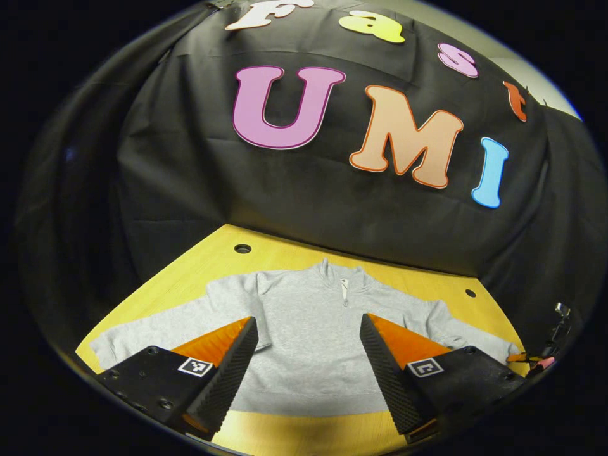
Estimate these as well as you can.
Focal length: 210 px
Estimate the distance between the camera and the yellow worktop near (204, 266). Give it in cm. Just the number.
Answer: 47.0
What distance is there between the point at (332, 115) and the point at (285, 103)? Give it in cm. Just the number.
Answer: 13.8
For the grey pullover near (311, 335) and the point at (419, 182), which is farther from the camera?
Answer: point at (419, 182)
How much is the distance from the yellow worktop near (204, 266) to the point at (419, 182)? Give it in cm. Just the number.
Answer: 64.2
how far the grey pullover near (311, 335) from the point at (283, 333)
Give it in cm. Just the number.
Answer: 5.2
